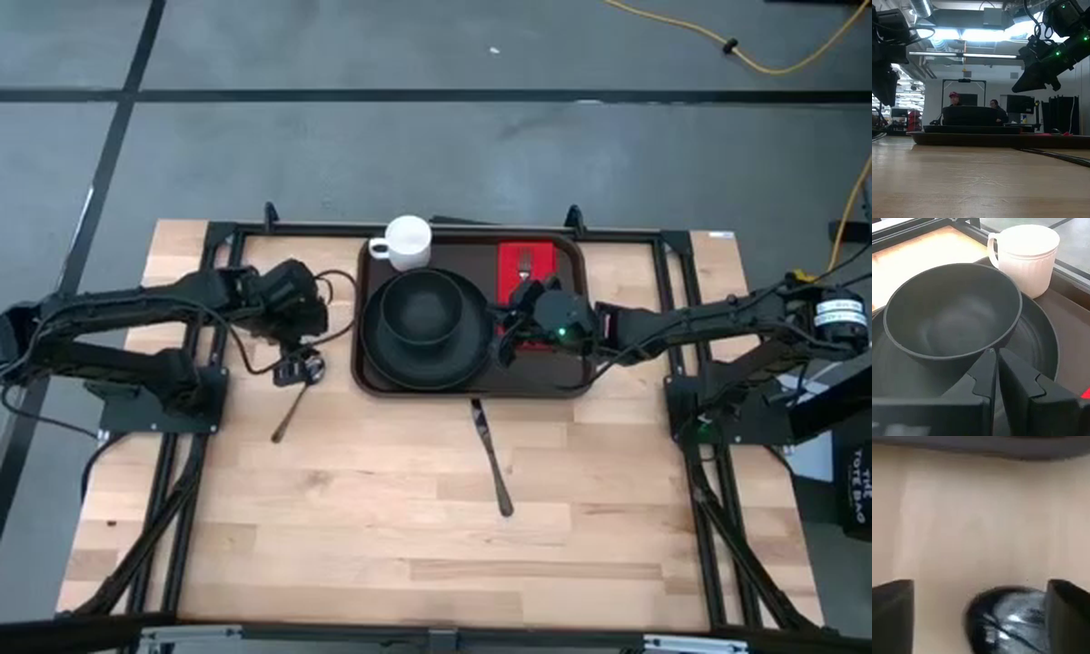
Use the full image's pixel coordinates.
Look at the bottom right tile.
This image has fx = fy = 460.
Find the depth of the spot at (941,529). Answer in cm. The depth is 18.5cm.
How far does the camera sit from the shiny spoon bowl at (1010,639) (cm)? Somewhere near 16.8cm.
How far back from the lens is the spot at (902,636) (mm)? I'd say 75mm.
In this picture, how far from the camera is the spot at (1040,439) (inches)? About 6.6in.
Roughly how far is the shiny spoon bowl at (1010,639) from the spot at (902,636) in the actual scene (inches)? Best guess: 3.8in.
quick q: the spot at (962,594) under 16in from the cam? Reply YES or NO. YES
